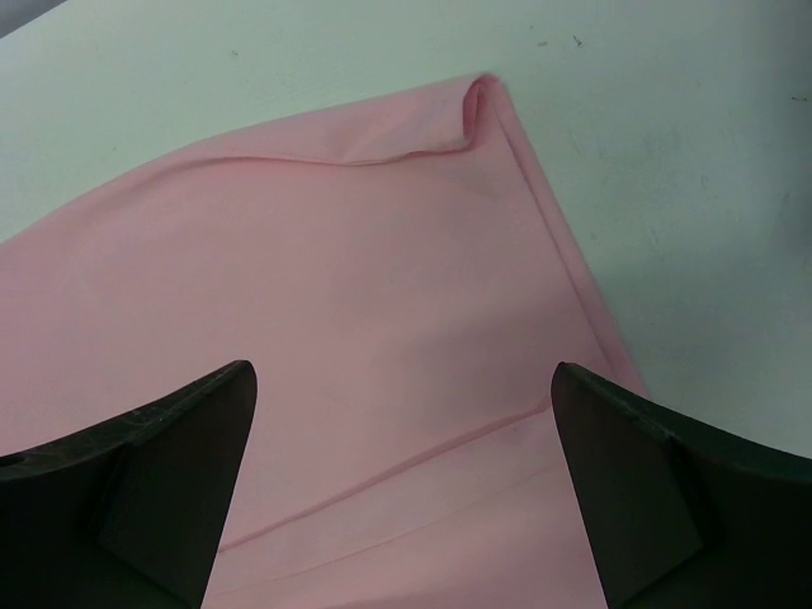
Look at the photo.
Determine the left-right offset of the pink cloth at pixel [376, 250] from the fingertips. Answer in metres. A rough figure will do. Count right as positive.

-0.01

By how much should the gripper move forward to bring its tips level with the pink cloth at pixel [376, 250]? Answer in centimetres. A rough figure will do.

11

